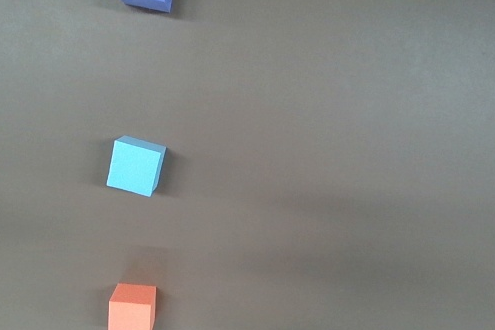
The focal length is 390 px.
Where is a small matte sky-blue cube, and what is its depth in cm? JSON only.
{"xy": [137, 159], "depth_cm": 48.7}
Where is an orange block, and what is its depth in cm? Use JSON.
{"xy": [133, 301], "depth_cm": 55.8}
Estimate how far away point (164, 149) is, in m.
0.523
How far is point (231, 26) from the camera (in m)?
0.498
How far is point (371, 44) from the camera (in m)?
0.507
